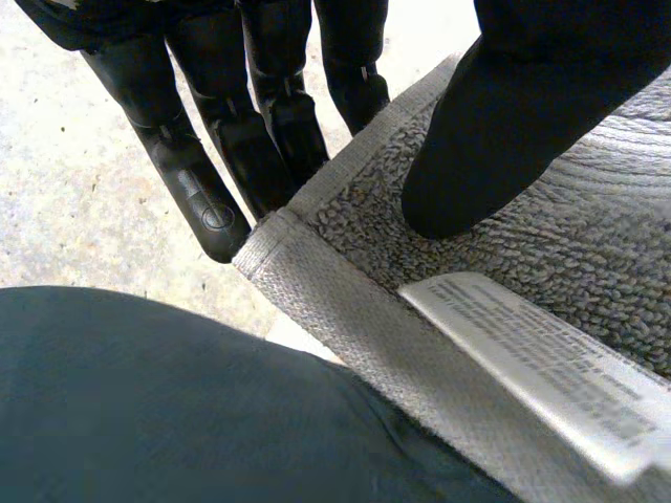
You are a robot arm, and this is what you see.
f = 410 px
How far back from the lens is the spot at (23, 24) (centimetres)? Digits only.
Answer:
43.3
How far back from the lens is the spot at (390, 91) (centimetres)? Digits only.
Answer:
59.0
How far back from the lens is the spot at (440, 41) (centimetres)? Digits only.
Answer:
60.9
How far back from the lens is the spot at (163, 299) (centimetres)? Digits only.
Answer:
48.5
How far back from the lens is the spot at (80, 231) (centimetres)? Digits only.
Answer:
45.3
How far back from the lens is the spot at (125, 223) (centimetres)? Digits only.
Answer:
46.9
